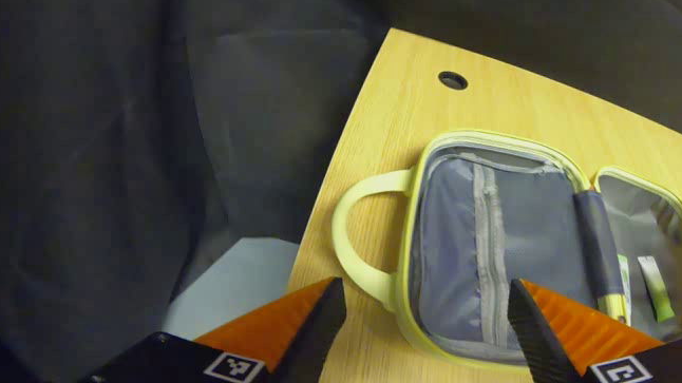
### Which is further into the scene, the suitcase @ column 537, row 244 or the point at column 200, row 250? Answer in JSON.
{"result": "point at column 200, row 250"}

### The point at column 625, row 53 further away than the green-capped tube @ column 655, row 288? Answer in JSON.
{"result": true}

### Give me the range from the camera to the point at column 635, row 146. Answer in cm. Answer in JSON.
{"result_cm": 52.2}

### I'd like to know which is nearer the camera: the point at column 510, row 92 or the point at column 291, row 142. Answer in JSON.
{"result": "point at column 510, row 92"}

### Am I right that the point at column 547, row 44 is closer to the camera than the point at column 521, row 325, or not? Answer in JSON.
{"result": false}

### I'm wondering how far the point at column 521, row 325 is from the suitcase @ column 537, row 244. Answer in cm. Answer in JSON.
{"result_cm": 25.1}

